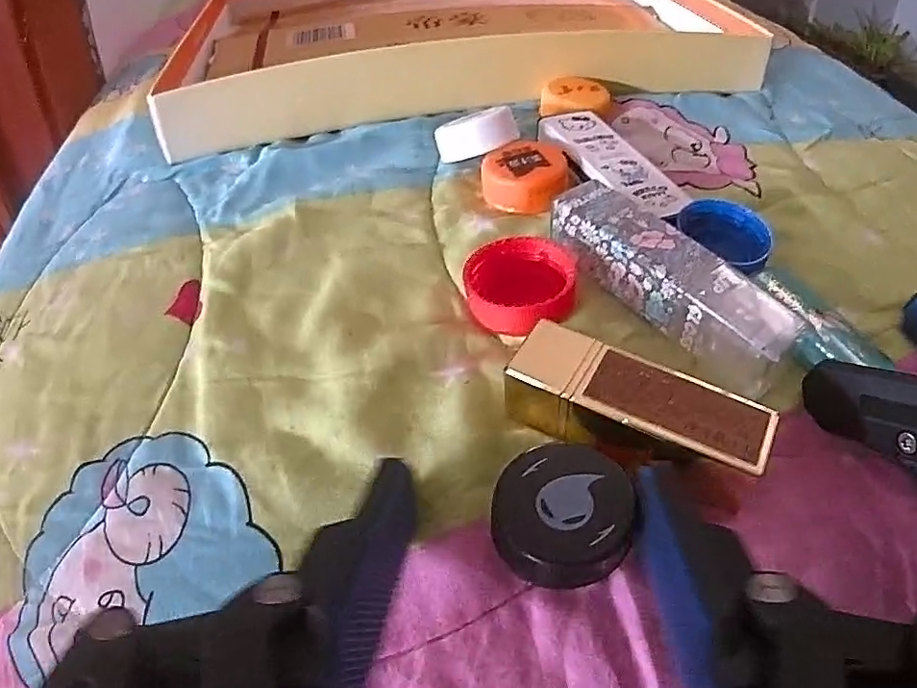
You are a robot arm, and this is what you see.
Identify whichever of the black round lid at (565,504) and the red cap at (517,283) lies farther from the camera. Probably the red cap.
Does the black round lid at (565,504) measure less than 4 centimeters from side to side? Yep
